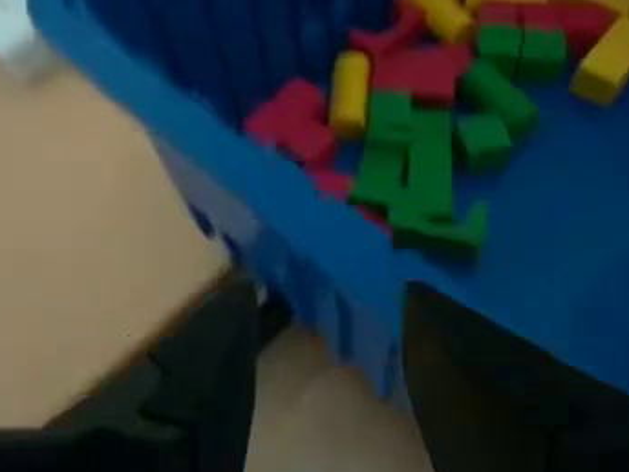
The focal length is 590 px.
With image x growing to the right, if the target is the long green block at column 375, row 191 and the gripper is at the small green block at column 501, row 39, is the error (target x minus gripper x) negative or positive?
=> Negative.
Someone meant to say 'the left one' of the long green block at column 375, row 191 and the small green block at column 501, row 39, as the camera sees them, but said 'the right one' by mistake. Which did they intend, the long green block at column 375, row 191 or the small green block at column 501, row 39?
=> The long green block.
